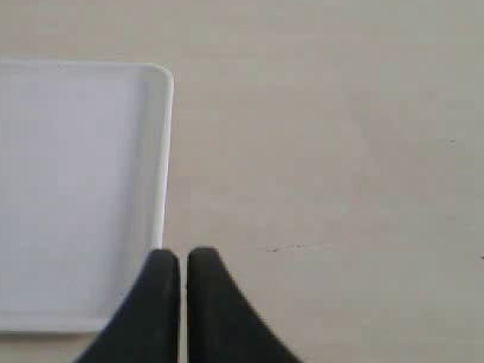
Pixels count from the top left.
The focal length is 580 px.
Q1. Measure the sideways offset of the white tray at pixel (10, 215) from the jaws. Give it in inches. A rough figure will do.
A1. Left 4 in

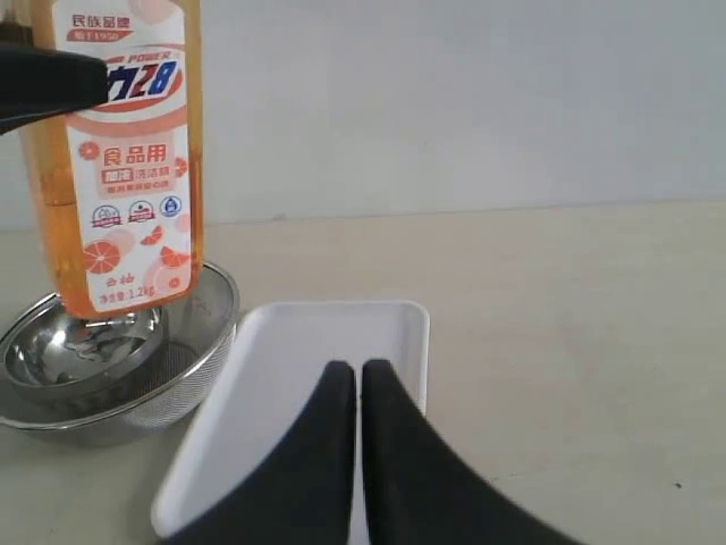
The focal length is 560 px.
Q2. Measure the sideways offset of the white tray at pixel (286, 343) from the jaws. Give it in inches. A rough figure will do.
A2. Left 3 in

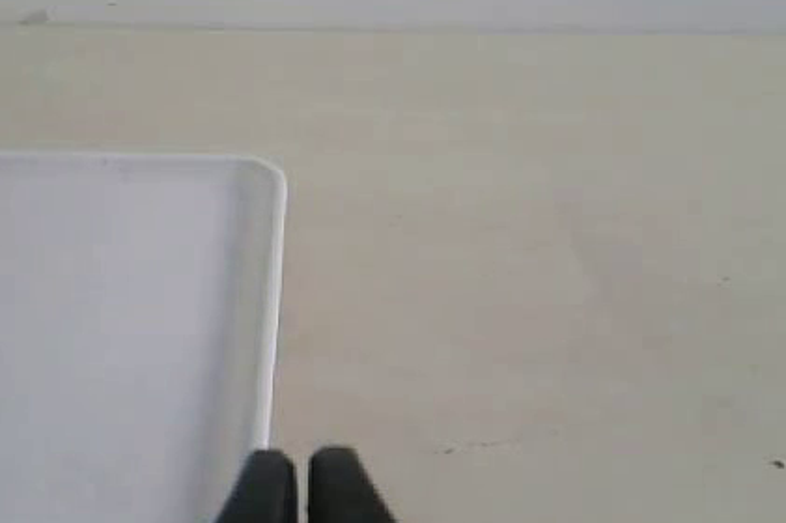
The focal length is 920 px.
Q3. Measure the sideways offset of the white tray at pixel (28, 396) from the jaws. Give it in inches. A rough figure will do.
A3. Left 4 in

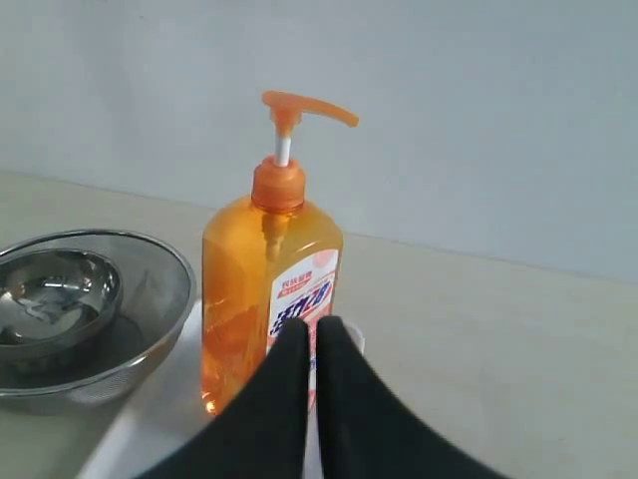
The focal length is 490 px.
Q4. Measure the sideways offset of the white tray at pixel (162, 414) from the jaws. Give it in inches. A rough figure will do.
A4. Left 5 in

